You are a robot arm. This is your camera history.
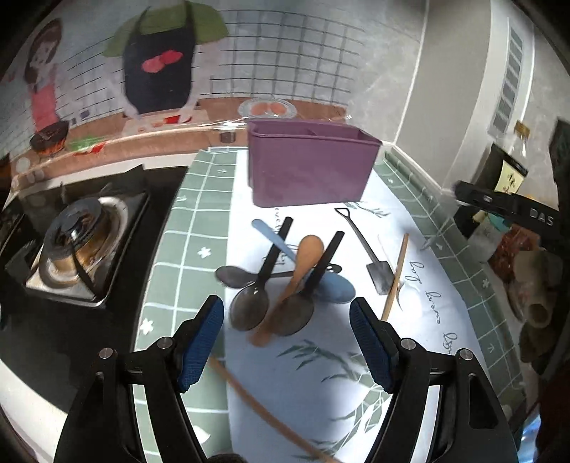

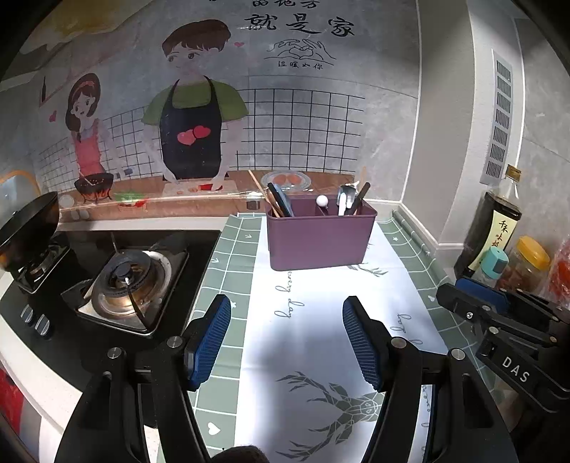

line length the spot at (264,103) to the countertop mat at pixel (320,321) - 0.438m.
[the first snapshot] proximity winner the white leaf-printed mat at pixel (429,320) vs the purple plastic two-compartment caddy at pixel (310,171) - The white leaf-printed mat.
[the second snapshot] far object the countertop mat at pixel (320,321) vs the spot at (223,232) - The spot at (223,232).
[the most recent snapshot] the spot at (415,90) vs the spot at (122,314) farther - The spot at (415,90).
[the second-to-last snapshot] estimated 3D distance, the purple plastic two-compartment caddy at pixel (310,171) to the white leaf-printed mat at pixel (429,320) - 0.240m.
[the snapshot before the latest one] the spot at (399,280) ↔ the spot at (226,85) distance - 0.443m.
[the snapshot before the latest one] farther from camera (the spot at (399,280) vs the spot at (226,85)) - The spot at (226,85).
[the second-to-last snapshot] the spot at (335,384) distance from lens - 0.155m.
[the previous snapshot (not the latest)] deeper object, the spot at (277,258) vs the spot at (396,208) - The spot at (396,208).
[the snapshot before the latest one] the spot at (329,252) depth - 0.257m.
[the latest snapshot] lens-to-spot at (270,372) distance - 0.233m.
